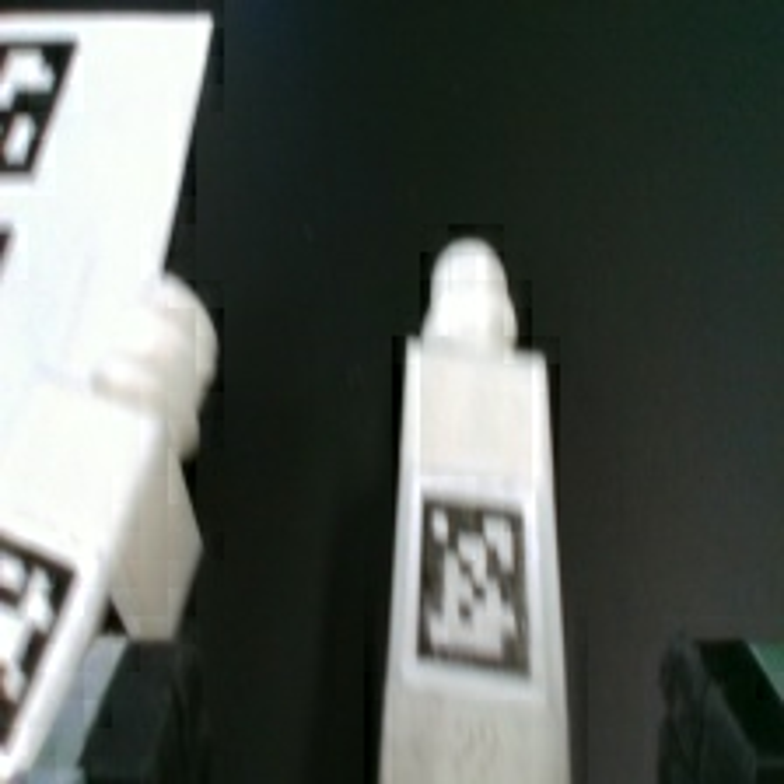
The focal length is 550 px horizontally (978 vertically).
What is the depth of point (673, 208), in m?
0.18
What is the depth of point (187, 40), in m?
0.21
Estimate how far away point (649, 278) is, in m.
0.17
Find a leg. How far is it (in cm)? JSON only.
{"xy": [474, 491], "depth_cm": 10.5}
